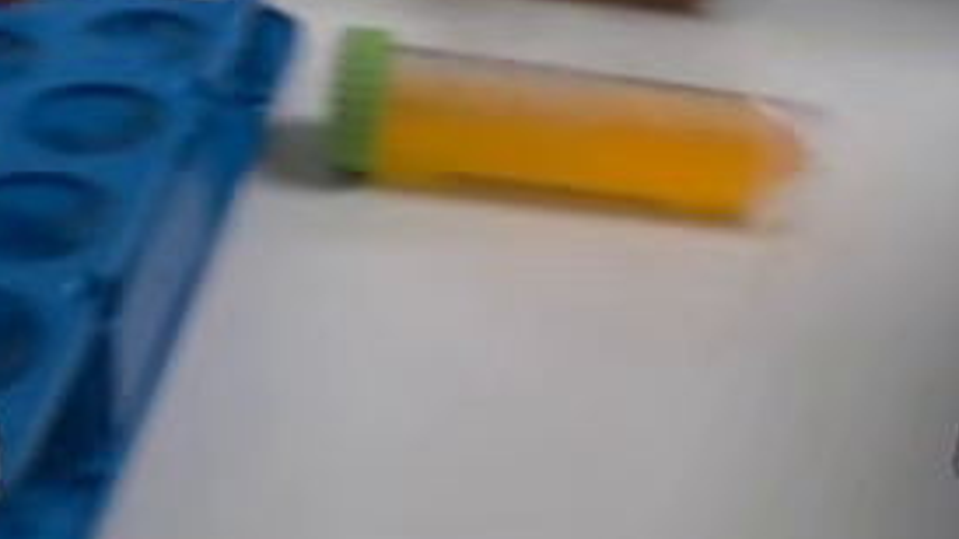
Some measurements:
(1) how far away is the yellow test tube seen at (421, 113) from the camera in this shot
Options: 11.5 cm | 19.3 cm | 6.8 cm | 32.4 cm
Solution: 32.4 cm
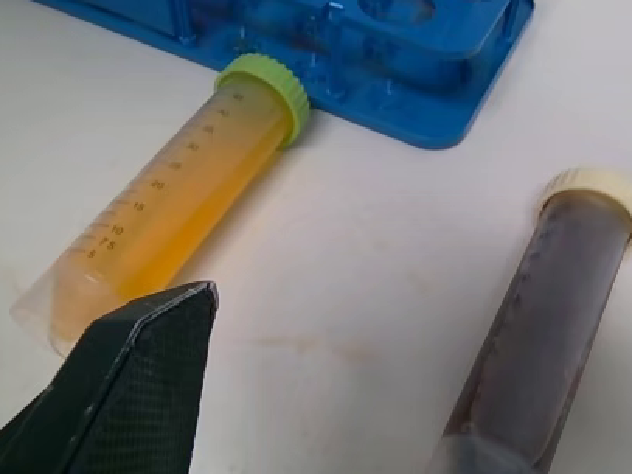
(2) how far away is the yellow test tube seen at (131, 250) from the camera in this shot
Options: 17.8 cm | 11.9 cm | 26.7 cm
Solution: 17.8 cm
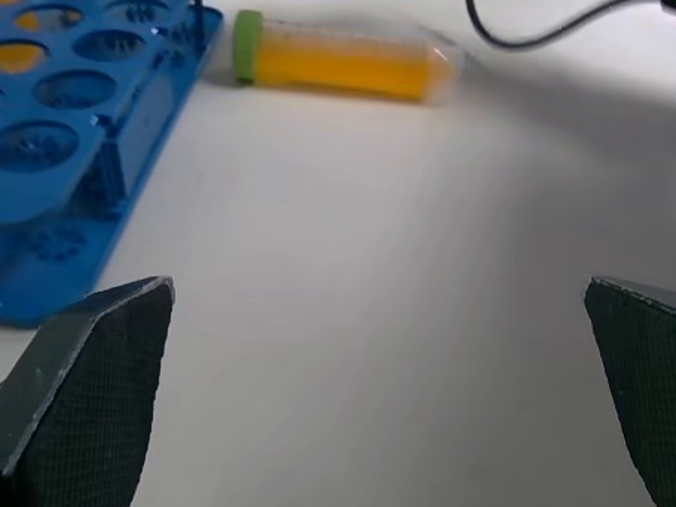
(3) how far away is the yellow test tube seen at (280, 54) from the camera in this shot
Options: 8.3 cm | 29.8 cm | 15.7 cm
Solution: 29.8 cm
